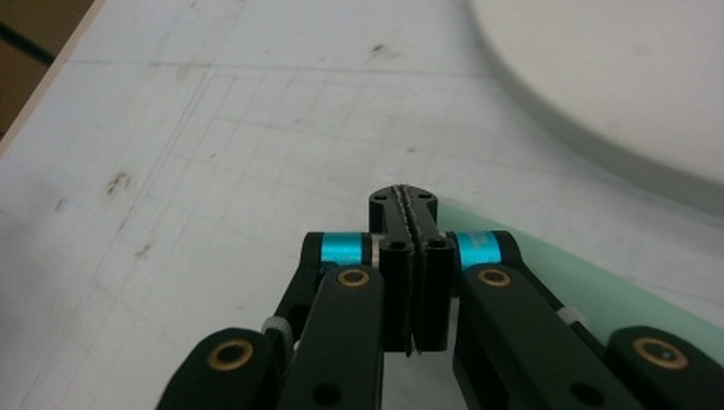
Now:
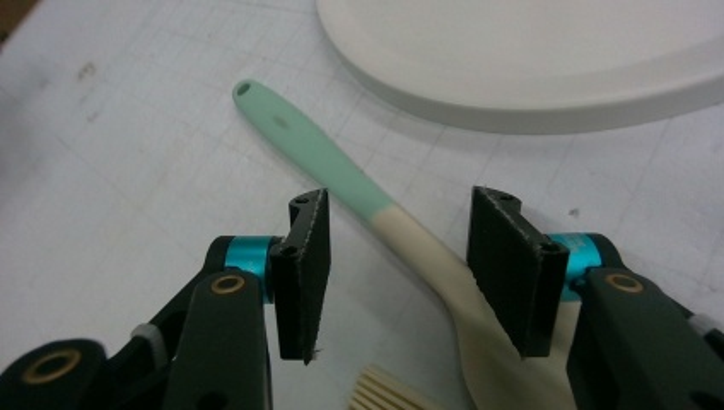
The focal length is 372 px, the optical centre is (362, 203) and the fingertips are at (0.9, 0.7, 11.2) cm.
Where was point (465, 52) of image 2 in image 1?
out of view
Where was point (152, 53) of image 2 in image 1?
[212, 153]
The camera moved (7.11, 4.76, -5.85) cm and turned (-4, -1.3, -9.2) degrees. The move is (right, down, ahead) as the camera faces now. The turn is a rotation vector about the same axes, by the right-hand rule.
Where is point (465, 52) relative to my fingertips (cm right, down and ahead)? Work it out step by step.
Same point in image 1: out of view, so can't triangulate
Estimated depth ~ 11.9 cm
Right of the camera = (x - centre x) * depth / focal length = (465 - 362) * 11.9 / 372 = 3.3 cm
Down from the camera = (y - centre y) * depth / focal length = (52 - 203) * 11.9 / 372 = -4.8 cm
Offset = (right, down, depth) - fingertips = (3.3, -4.8, 11.9) - (0.9, 0.7, 11.2) = (2.4, -5.5, 0.7) cm
Between the fingers? no
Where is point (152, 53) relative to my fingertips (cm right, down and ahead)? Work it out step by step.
Same point in image 1: (212, 153)
Lens distortion: small
Without the rotation = (212, 153) rotated by (4, 1.3, 9.2) degrees = (232, 104)
Parallax in x = 232 - 152 = 80 px
Pixels from centre = 232 - 362 = -130 px
Depth = (focal length * move right - pixels from centre * move ahead) / parallax = (372 * 7.11 - (-130) * (-5.85)) / 80 = (2644.92 - 760.5) / 80 = 1884.42 / 80 = 23.6 cm
Right of the camera ~ -13.5 cm
Down from the camera ~ -9.6 cm
Offset = (right, down, depth) - fingertips = (-13.5, -9.6, 23.6) - (0.9, 0.7, 11.2) = (-14.4, -10.3, 12.4) cm
Between the fingers? no
